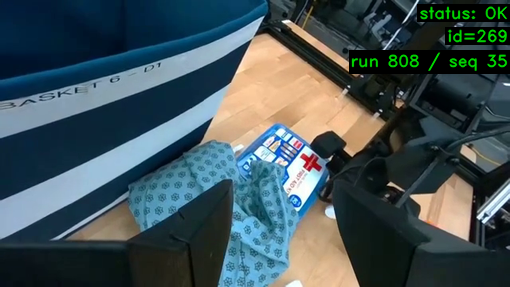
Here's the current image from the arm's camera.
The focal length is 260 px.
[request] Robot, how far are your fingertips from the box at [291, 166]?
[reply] 33.3 centimetres
